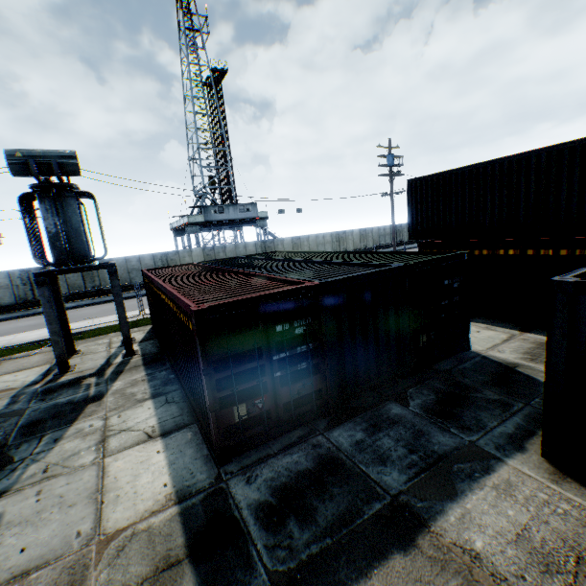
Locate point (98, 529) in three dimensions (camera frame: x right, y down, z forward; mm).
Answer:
(-2964, 3601, 4688)

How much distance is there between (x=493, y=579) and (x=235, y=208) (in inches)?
1483

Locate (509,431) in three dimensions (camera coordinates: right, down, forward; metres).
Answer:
(4.08, 2.61, 5.86)

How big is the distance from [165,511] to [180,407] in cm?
319

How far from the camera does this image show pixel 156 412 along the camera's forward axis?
306 inches

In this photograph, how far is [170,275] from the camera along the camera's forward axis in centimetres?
1210

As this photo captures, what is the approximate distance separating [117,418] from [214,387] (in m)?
3.96

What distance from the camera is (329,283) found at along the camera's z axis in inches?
256

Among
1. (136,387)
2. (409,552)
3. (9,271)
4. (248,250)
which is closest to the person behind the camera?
(409,552)

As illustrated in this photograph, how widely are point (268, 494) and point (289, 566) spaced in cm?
117

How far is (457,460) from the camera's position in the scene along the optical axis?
17.4 feet

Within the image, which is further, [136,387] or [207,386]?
[136,387]

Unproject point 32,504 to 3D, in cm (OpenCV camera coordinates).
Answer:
(-449, 364, 528)

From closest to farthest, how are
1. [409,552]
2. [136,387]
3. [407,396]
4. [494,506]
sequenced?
[409,552] < [494,506] < [407,396] < [136,387]

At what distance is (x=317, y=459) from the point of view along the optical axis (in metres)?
5.64

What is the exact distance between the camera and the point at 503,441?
561 cm

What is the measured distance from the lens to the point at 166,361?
11112 millimetres

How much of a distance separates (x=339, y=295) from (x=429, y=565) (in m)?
4.41

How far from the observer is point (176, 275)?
11.8 m

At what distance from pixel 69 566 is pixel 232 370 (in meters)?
3.32

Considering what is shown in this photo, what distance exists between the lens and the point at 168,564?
161 inches

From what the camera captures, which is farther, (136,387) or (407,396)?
(136,387)
